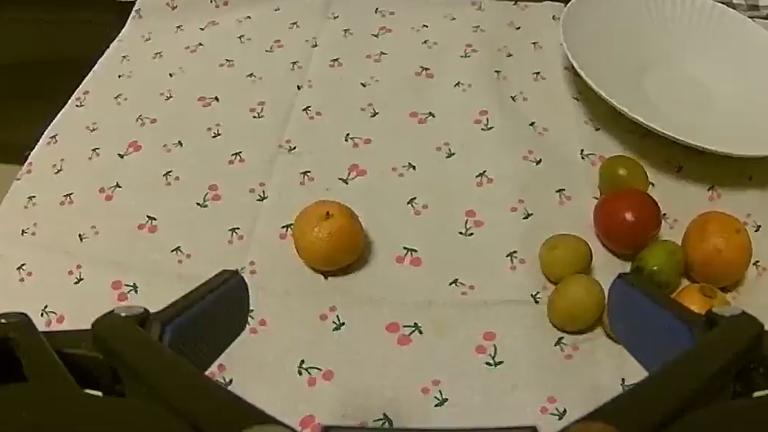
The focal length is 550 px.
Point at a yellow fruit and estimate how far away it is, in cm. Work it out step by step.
Location: (565, 256)
Edge pixels: (540, 265), (590, 246)
Size in pixels = √((590 − 540)² + (265 − 246)²) = 53 px
Physical size ≈ 2.7 cm
Depth = focal length × physical size / size in pixels = 550 × 2.7 / 53 = 28.0 cm
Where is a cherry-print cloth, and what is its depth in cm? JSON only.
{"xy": [441, 115], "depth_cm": 37.1}
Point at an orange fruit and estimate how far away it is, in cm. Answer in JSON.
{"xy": [717, 245], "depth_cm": 26.1}
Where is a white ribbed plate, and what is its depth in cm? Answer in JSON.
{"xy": [684, 64], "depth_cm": 42.2}
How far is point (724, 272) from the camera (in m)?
0.259
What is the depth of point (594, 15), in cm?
41.7
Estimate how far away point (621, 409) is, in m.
0.066
